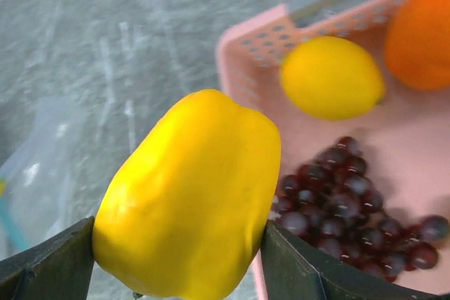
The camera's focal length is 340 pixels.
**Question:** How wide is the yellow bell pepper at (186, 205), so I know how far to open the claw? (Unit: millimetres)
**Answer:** about 61 mm

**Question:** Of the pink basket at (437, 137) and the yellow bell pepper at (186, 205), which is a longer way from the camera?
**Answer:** the pink basket

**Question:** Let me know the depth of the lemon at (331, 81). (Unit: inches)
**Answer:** about 10.5 in

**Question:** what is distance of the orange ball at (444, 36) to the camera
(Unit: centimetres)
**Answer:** about 21.8 cm

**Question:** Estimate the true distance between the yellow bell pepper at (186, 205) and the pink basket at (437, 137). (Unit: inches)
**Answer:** about 10.2 in

